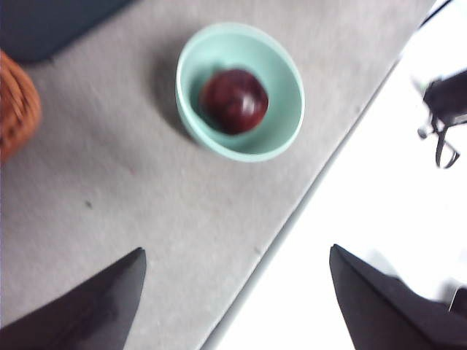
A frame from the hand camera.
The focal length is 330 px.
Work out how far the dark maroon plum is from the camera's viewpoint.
279 millimeters
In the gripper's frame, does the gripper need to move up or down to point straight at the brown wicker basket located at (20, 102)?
up
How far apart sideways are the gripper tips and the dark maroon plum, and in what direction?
5 millimeters left
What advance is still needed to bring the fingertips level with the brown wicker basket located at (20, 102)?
105 millimeters
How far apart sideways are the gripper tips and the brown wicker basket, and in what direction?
137 millimeters left
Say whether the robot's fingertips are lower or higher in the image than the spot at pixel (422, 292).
higher
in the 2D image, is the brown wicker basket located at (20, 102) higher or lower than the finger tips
higher
